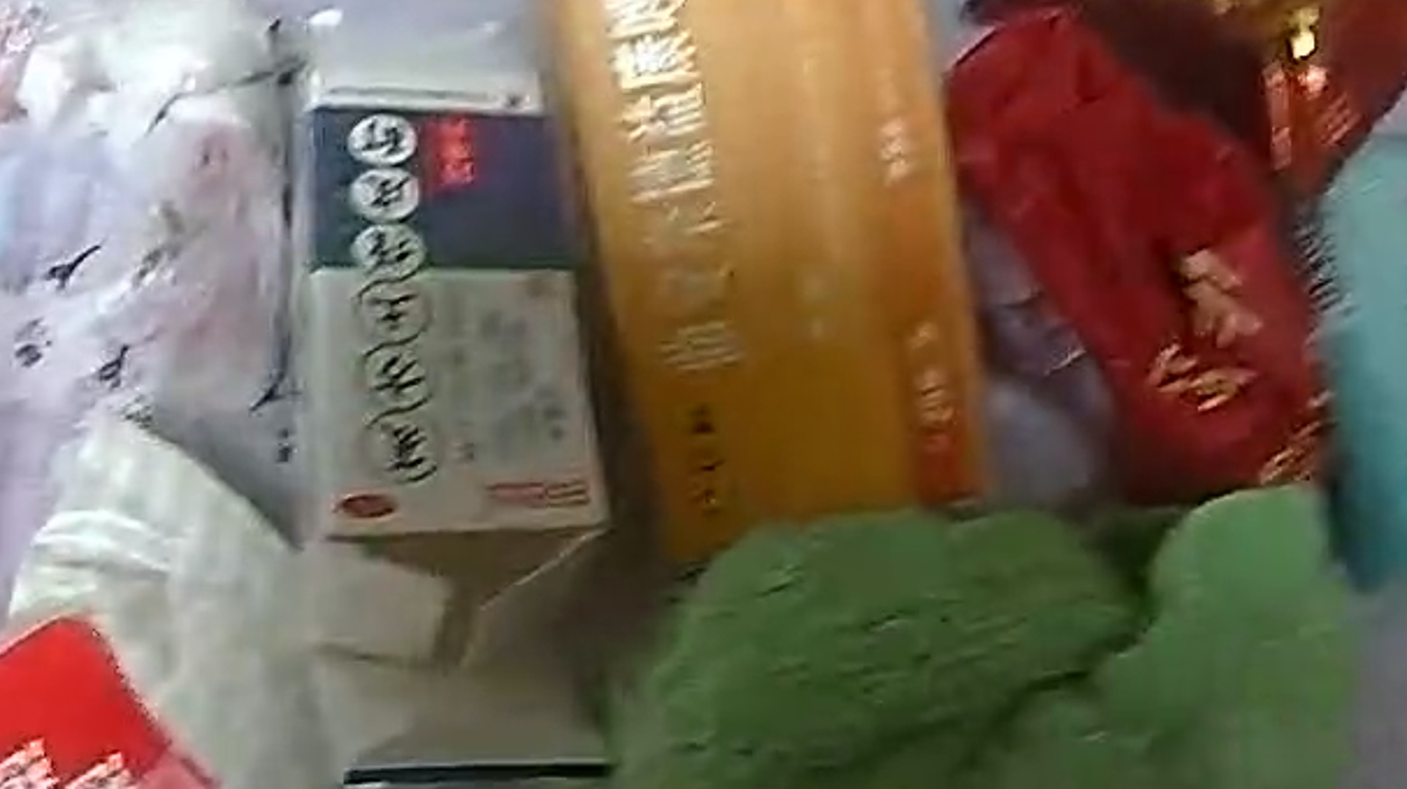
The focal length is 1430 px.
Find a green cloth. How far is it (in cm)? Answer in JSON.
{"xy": [983, 762], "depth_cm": 15.1}
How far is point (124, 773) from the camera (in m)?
0.174
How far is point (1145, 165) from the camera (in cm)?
19.2
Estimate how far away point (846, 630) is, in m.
0.152
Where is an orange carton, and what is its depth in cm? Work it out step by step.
Location: (751, 158)
Opposite edges: (570, 178), (943, 117)
Apparent span = sqrt((943 - 570)**2 + (178 - 117)**2) = 378 px
True span ~ 4.9 cm
Depth = focal length * true span / apparent span = 1430 * 4.9 / 378 = 18.5 cm
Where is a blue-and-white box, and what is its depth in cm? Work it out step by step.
Location: (437, 298)
Opposite edges: (303, 424), (593, 421)
Apparent span = sqrt((593 - 303)**2 + (424 - 421)**2) = 290 px
True span ~ 3.6 cm
Depth = focal length * true span / apparent span = 1430 * 3.6 / 290 = 17.8 cm
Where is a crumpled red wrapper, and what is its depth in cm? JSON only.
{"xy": [1157, 251], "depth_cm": 20.3}
